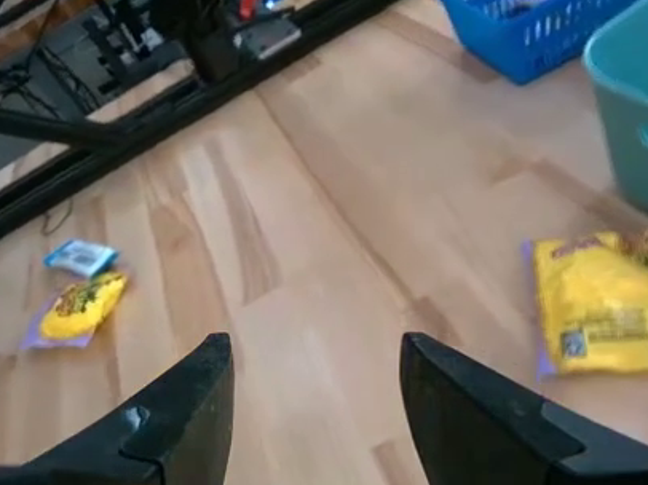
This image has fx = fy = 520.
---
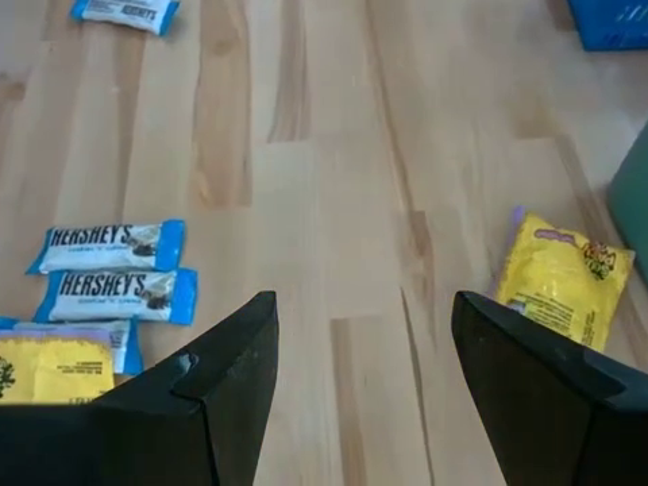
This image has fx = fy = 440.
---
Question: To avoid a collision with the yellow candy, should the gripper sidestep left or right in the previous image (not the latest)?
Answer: right

